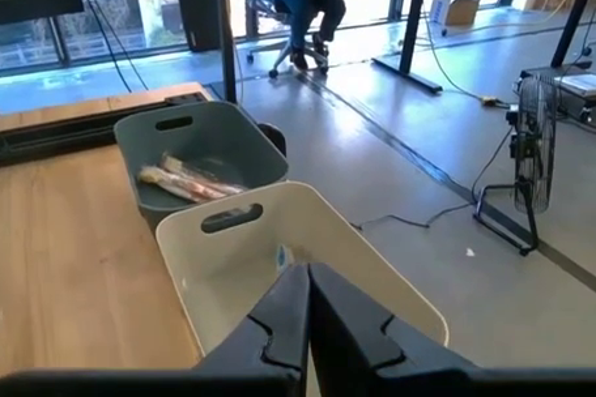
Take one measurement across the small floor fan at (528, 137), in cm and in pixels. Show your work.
Actual span ≈ 66.5 cm
Edges: (504, 238), (543, 77)
Span in the image = √((543 − 504)² + (238 − 77)²) = 166 px
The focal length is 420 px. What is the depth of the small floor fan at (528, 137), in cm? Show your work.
Depth = focal length × actual span / span in the image = 420 × 66.5 / 166 = 168.3 cm
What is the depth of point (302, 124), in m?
2.571
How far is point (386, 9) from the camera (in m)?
3.939
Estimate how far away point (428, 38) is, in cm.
378.3
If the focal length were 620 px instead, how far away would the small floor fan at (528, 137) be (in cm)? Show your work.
Depth = focal length × actual span / span in the image = 620 × 66.5 / 166 = 248.4 cm
